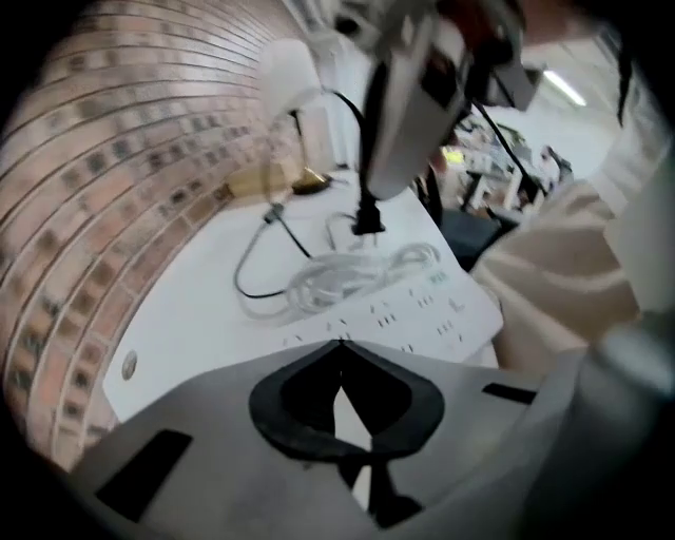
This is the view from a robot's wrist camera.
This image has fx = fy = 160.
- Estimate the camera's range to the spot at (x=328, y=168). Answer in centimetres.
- 235.4 centimetres from the camera.
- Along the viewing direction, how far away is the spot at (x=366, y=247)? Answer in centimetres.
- 24.9 centimetres.
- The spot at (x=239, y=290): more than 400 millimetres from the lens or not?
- no
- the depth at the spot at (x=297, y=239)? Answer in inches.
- 11.0 inches.
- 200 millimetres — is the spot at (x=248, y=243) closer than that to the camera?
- no
